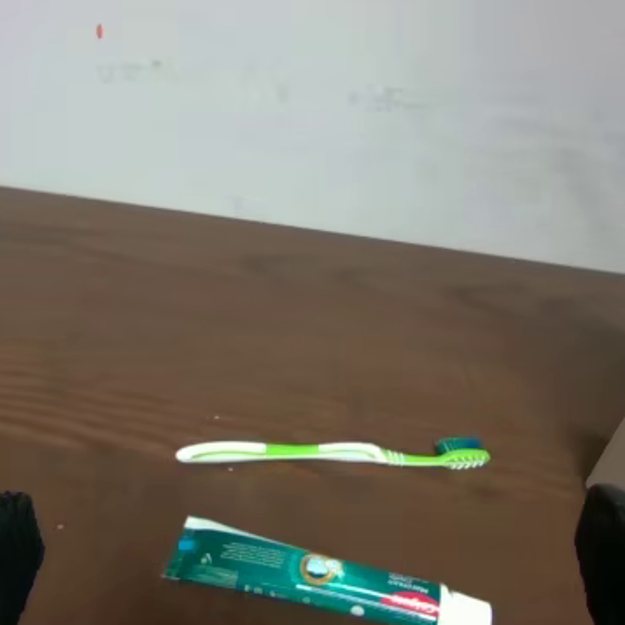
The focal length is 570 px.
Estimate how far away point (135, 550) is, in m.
0.268
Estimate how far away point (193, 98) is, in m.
0.545
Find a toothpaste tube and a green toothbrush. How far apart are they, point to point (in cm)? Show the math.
Toothpaste tube: pixel (230, 559), depth ≈ 26.0 cm
Green toothbrush: pixel (459, 454), depth ≈ 34.9 cm
Gap across the image ≈ 13.3 cm
Depth gap = 34.9 − 26.0 = 8.9 cm
Straight-line distance = √(gap across the image² + depth gap²) = √(13.3² + 8.9²) = 16.0 cm
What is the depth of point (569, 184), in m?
0.576
